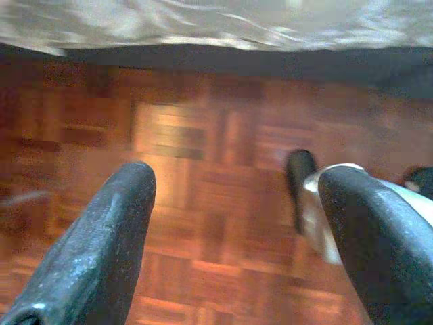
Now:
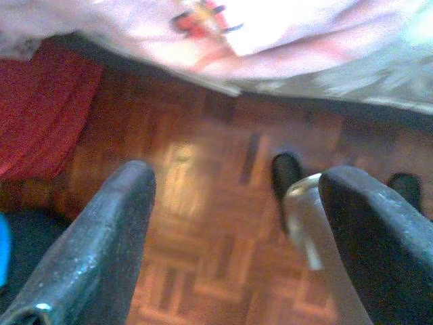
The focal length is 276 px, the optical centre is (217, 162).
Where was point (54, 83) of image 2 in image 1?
out of view
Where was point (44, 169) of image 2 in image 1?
out of view
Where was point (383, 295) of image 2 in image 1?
on the gripper
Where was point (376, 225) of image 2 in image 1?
on the gripper
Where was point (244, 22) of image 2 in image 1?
out of view
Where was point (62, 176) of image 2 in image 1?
out of view
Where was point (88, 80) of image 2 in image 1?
out of view
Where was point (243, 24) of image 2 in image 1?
out of view
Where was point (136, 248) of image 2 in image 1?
on the gripper
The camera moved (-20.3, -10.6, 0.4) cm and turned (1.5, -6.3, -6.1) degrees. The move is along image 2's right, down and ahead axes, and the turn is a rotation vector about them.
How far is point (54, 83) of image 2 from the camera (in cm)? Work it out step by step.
Match in image 1: out of view, so can't triangulate
Depth by eye ≈ 53.0 cm
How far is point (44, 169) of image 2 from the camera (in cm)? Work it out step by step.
Match in image 1: out of view, so can't triangulate
Depth by eye ≈ 62.3 cm
